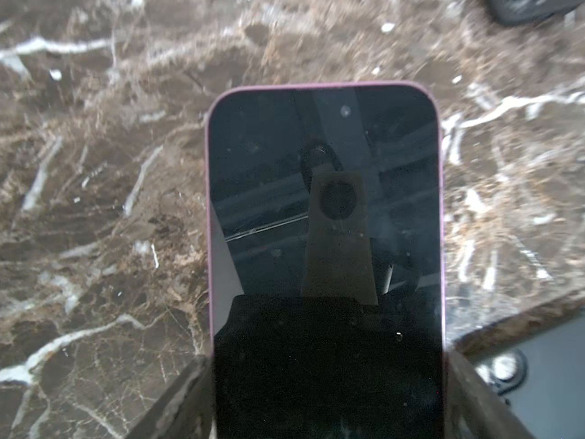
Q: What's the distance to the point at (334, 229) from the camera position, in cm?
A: 9.2 cm
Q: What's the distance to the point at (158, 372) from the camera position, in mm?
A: 174 mm
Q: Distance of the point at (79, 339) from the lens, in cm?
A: 17.8 cm
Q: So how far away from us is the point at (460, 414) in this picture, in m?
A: 0.080 m
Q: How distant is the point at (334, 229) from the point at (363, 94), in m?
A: 0.039 m
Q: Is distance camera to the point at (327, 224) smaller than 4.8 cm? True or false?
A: False
